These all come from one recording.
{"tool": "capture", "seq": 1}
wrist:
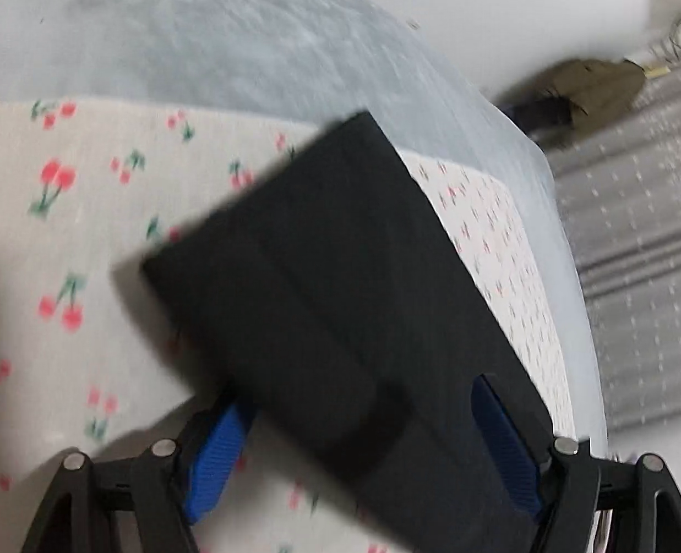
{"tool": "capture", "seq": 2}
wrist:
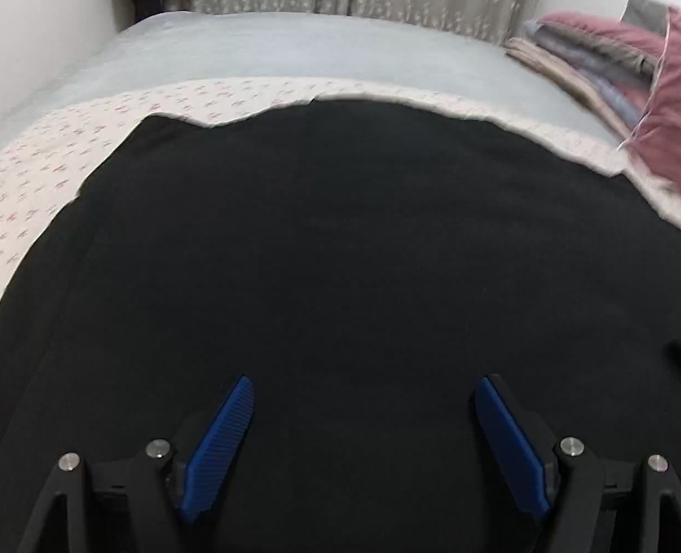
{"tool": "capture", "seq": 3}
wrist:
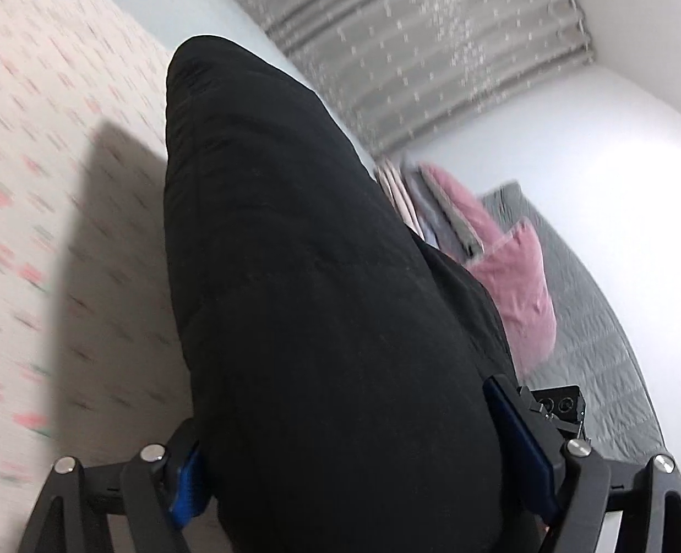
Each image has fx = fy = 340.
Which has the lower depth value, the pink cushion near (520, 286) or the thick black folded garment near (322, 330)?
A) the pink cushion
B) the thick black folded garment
B) the thick black folded garment
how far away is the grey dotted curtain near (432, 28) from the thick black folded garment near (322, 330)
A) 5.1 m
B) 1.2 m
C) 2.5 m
C) 2.5 m
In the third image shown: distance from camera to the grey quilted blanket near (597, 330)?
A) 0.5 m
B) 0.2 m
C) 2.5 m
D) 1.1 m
D) 1.1 m
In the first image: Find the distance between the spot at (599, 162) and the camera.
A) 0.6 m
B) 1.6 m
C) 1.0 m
B) 1.6 m
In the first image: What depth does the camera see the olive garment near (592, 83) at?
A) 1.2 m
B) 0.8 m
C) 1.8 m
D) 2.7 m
A) 1.2 m
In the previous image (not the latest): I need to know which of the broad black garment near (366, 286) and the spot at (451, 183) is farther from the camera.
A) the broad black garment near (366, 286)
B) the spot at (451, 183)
B) the spot at (451, 183)
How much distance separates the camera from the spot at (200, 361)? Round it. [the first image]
0.1 m
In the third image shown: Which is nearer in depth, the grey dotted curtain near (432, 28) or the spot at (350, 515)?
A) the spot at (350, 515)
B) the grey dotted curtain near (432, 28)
A) the spot at (350, 515)
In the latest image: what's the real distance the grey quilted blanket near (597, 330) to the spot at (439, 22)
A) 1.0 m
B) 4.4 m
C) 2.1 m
C) 2.1 m
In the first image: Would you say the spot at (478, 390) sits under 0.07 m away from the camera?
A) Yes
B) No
B) No
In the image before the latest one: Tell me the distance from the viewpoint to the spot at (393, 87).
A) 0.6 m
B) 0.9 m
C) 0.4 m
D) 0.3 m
C) 0.4 m
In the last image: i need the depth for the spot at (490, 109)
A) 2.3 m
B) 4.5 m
A) 2.3 m
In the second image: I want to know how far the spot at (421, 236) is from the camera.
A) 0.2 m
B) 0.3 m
A) 0.2 m
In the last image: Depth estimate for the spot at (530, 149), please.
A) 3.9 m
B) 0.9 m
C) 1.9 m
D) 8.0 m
C) 1.9 m
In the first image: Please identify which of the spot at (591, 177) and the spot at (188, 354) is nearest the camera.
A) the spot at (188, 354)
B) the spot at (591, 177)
A) the spot at (188, 354)
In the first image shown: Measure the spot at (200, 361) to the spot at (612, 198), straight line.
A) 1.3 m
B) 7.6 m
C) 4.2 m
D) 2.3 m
D) 2.3 m
